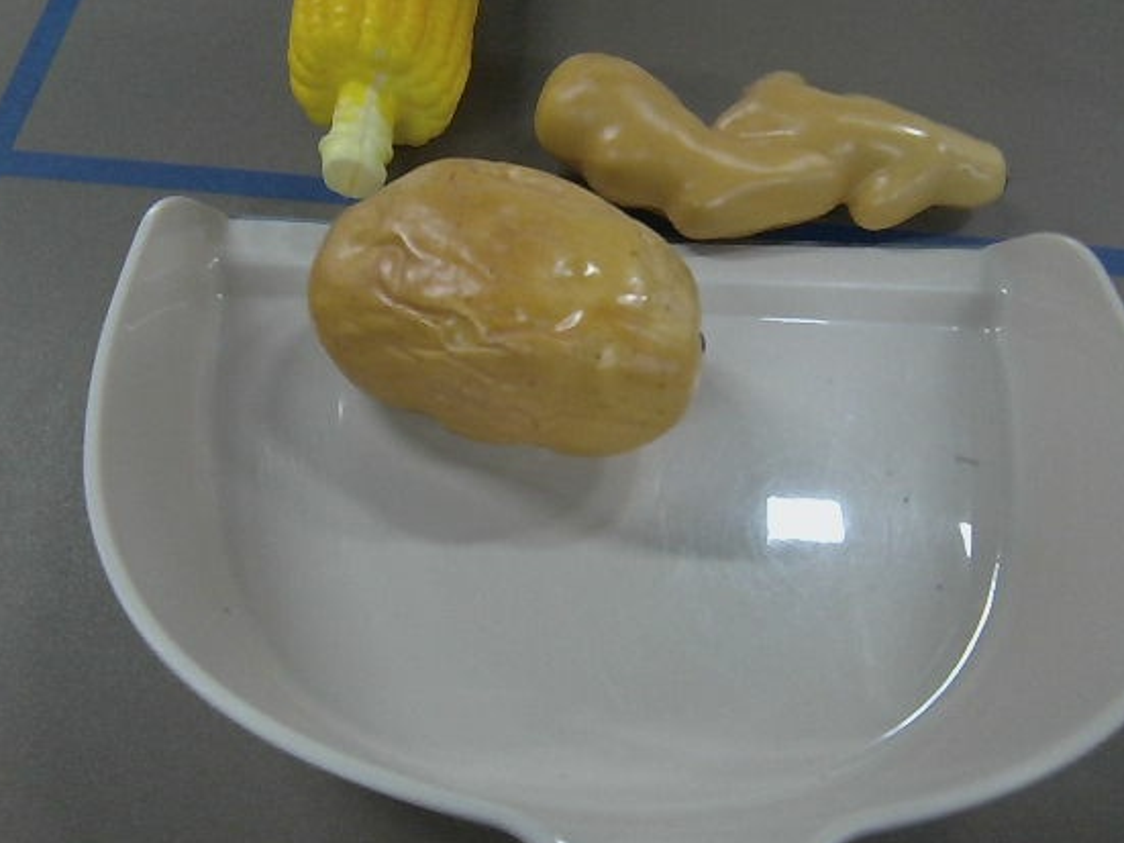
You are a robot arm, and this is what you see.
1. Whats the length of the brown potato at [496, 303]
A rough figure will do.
Approximately 9 cm.
